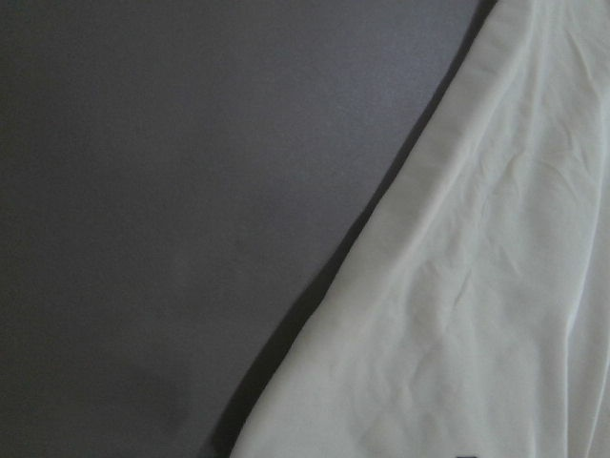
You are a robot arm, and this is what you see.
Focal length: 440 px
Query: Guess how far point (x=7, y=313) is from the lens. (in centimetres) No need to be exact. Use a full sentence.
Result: Point (x=7, y=313) has a depth from the camera of 13cm.
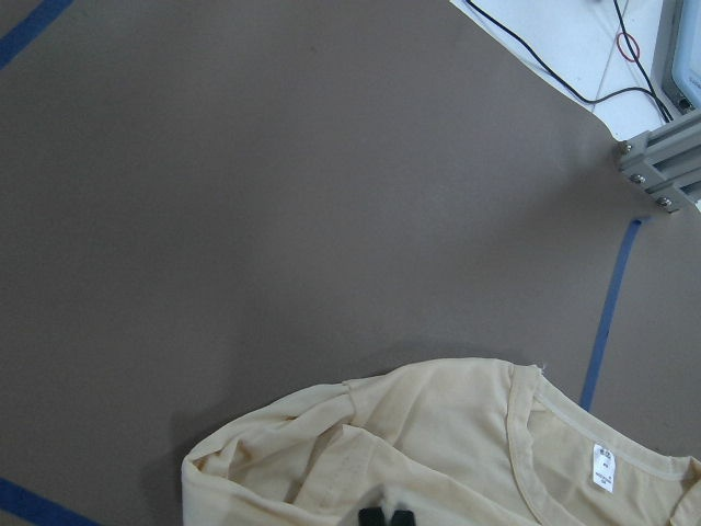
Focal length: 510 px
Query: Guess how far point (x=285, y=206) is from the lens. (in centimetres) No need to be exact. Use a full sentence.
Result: Point (x=285, y=206) has a depth from the camera of 29cm.
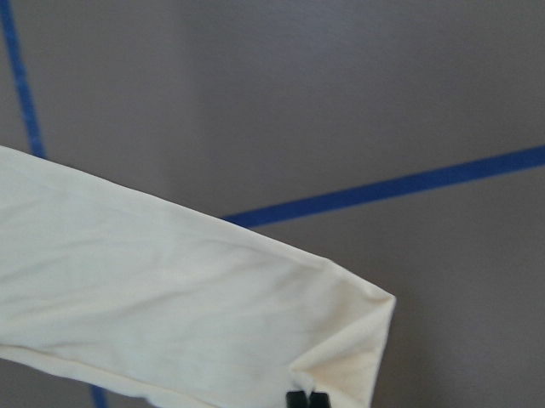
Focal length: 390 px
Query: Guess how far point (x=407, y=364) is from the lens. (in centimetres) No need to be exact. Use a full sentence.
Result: Point (x=407, y=364) has a depth from the camera of 21cm.
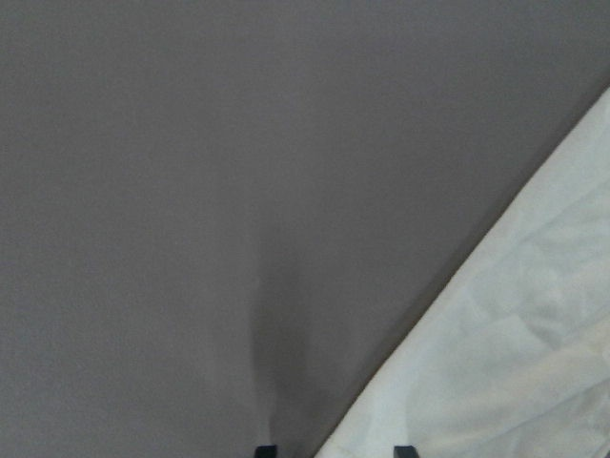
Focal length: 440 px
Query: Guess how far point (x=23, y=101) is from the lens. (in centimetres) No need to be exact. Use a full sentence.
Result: Point (x=23, y=101) has a depth from the camera of 13cm.
